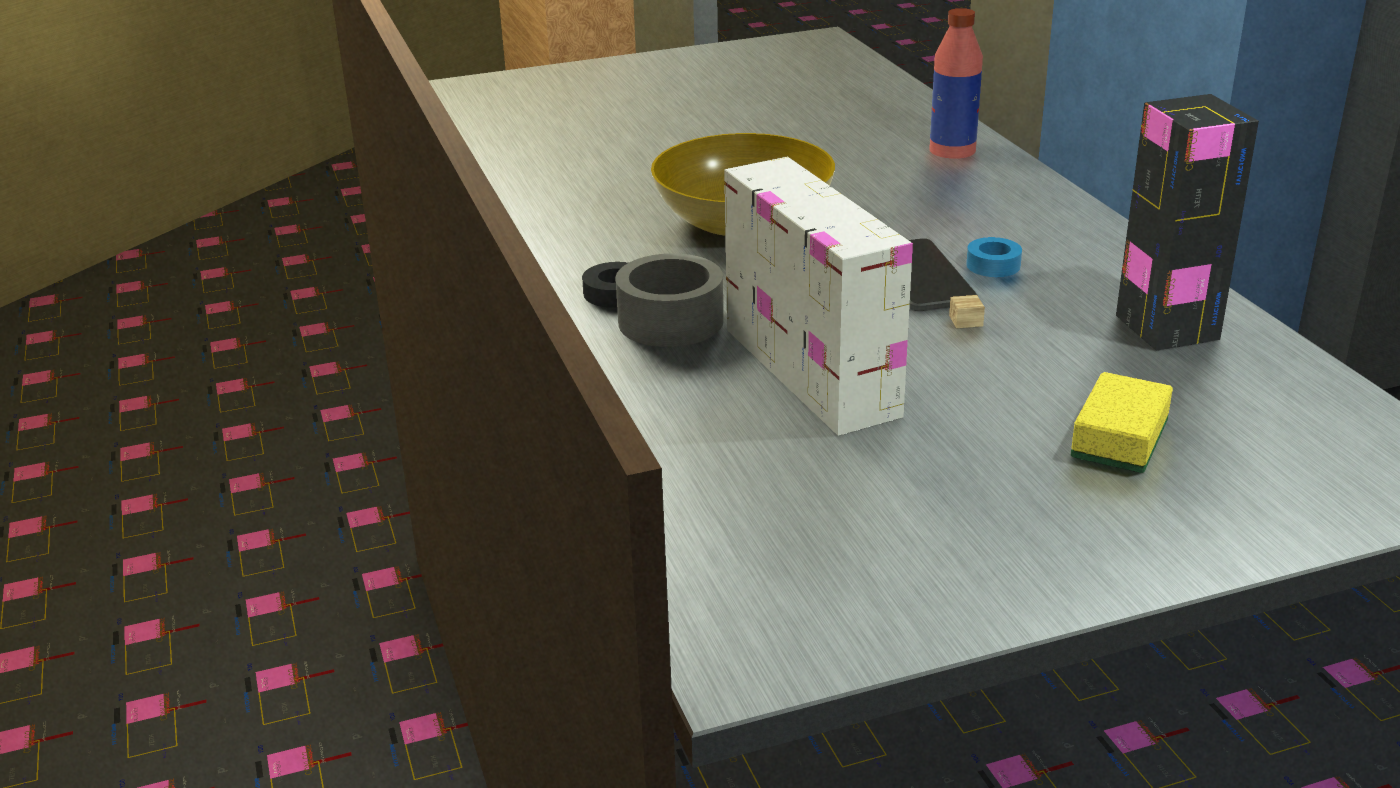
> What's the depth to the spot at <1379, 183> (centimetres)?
258 cm
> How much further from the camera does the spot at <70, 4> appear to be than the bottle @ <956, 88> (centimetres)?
152 cm
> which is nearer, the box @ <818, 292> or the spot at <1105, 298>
The box @ <818, 292>
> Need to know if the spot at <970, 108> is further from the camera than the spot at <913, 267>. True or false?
True
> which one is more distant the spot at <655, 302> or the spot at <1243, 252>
The spot at <1243, 252>
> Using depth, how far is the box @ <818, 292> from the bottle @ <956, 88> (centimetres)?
61 cm
